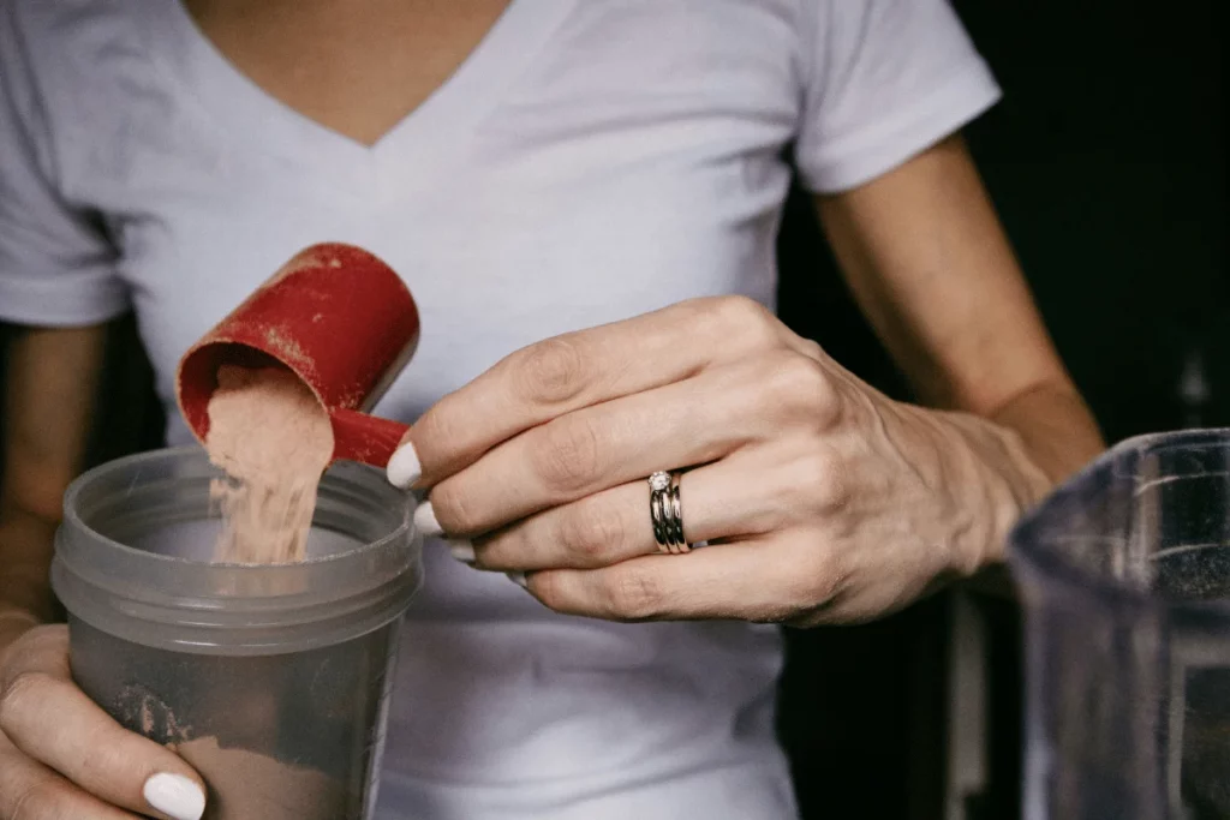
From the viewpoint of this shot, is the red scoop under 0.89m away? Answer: Yes.
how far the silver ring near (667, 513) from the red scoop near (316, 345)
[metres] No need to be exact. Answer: 0.09
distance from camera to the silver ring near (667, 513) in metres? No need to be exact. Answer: 0.38
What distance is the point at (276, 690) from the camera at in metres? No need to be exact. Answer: 0.39
